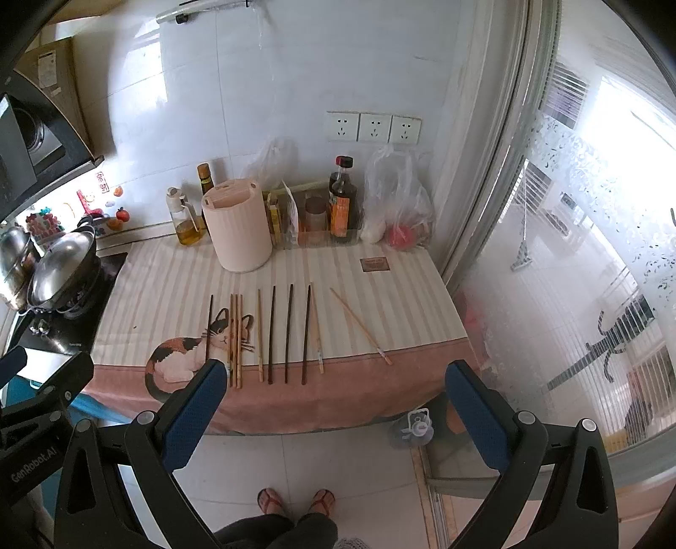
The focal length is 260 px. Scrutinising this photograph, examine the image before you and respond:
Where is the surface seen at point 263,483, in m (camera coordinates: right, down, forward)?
(-0.350, 0.894, 0.926)

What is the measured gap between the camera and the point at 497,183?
0.526 m

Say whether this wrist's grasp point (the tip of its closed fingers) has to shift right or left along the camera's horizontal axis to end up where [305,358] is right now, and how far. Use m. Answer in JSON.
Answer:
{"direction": "left", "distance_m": 0.070}

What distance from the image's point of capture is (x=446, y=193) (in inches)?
25.43

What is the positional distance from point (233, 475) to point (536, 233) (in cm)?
145.4

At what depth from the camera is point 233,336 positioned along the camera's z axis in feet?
1.775

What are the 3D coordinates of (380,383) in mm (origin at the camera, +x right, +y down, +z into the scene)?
(83, 190, 501)

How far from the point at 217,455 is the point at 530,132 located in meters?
1.645

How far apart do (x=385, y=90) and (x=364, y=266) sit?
48.1 cm

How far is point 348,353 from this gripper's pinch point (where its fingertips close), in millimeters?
421

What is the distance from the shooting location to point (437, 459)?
936 mm

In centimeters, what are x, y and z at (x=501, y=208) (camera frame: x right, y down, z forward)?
(42.2, -21.0, 56.1)

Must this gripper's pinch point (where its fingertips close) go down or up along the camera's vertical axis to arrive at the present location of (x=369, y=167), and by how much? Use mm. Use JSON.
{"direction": "up", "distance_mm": 337}

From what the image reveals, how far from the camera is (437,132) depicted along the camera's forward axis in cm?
62.2

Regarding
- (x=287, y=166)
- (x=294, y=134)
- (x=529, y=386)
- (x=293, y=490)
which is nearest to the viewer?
(x=529, y=386)

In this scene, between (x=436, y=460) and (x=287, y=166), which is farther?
(x=436, y=460)

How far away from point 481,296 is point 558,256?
31.7 centimetres

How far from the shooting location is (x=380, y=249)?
29.03 inches

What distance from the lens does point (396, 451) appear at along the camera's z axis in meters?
1.072

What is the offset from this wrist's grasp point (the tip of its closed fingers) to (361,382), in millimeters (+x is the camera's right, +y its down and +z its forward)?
(43, 151, 371)

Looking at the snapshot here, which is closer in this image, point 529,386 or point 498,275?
point 529,386

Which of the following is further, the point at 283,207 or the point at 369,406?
the point at 283,207

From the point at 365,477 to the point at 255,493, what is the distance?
1.701 feet

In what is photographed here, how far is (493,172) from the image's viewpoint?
51.9cm

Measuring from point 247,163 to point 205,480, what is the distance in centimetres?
135.3

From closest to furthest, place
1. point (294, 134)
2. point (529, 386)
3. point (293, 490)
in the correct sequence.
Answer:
point (529, 386), point (294, 134), point (293, 490)

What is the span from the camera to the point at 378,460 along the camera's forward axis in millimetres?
1038
